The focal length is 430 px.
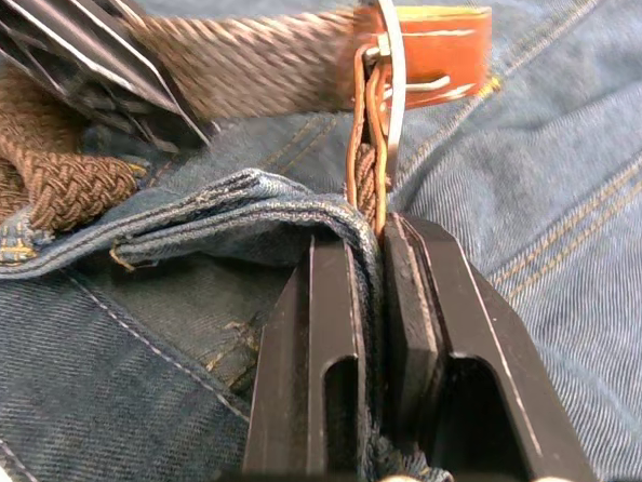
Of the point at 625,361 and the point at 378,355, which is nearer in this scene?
the point at 378,355

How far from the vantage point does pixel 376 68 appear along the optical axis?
0.338ft

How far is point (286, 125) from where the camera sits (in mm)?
144

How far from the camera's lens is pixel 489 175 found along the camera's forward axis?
4.81 inches

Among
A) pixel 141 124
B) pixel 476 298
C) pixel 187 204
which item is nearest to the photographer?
pixel 476 298

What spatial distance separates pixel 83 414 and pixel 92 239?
3.8 cm

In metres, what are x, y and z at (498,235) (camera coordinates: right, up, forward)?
(0.047, 0.002, 0.111)

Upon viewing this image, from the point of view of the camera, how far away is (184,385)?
9.5 centimetres

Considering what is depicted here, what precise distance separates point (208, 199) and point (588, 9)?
0.637 feet

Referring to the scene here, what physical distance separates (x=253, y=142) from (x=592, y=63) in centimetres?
13.5

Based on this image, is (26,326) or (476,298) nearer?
(476,298)

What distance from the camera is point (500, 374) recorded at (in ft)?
0.18

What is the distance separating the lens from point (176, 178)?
131 millimetres

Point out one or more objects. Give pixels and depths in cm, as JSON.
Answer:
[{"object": "buckle", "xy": [389, 44], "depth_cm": 9.6}]

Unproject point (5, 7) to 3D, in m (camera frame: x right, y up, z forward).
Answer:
(-0.071, 0.053, 0.094)

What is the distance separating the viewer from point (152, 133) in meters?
0.12

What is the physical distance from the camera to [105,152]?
13.1cm

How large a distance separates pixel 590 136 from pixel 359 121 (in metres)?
0.09
